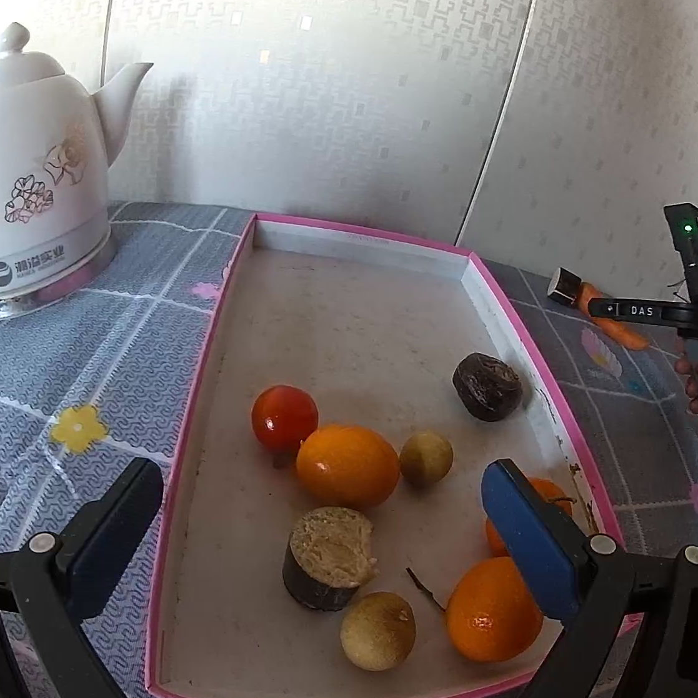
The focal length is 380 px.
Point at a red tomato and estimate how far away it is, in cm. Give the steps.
Pixel: (285, 417)
Edges: (257, 440), (314, 401)
Apparent size = √((314 - 257)² + (440 - 401)²) = 69 px
Real size ≈ 2.9 cm
Distance from the camera = focal length · real size / apparent size = 380 · 2.9 / 69 = 16.0 cm
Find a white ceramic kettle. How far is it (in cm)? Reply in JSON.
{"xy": [11, 187], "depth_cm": 15.2}
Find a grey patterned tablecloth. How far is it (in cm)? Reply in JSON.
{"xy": [11, 374], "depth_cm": 16.0}
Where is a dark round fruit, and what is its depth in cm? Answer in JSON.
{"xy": [486, 386], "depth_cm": 18.8}
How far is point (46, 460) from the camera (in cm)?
13.3
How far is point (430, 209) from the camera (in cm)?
36.0
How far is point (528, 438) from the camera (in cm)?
19.3
